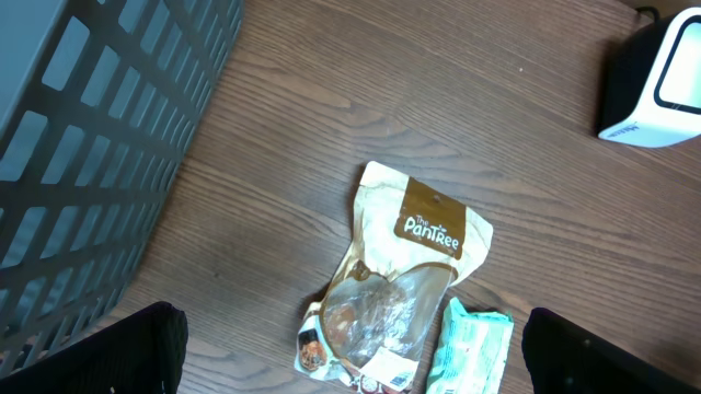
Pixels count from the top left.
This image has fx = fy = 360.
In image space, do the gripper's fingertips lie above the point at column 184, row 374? Yes.
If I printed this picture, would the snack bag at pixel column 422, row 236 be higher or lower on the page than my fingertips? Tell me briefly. In the picture, the snack bag at pixel column 422, row 236 appears higher than the fingertips.
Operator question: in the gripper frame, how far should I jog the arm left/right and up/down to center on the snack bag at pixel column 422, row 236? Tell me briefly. It's 6.5 cm right and 10.6 cm down.
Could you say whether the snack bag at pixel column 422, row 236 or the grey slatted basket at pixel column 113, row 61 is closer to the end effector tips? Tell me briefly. The grey slatted basket is nearer.
